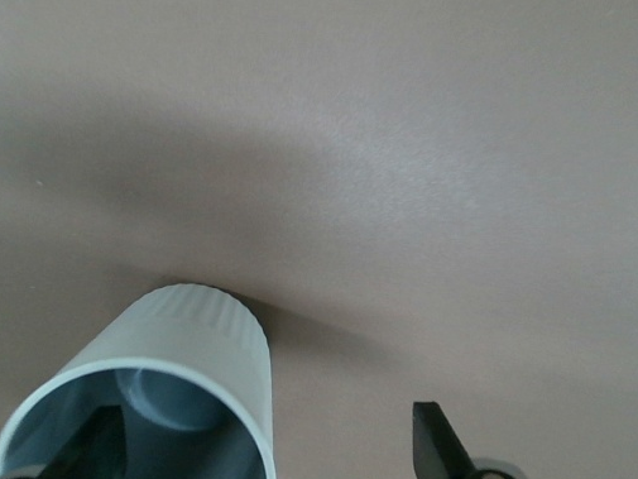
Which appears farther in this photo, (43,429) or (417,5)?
(417,5)

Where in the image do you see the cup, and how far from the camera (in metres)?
(153, 417), 0.222 metres

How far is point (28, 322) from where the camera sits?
0.725 feet

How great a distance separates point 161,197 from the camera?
21.7cm

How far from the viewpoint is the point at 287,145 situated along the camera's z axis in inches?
8.54

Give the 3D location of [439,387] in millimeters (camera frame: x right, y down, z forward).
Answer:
(59, 72, 242)

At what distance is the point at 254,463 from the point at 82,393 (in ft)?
0.23

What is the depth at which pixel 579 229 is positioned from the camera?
233 mm

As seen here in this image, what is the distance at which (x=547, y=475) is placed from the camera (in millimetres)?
254

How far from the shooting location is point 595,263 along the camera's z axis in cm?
23.7

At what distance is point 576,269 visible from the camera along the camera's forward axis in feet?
0.78

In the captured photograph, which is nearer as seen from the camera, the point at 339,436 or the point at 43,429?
the point at 43,429

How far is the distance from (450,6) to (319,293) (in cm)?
14.0

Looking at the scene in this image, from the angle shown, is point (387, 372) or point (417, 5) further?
point (387, 372)

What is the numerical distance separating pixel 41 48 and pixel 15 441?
157 mm

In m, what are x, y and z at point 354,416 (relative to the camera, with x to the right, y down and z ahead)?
(0.017, 0.087, 0.241)

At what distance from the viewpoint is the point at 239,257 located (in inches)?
8.81

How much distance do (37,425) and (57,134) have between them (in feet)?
0.40
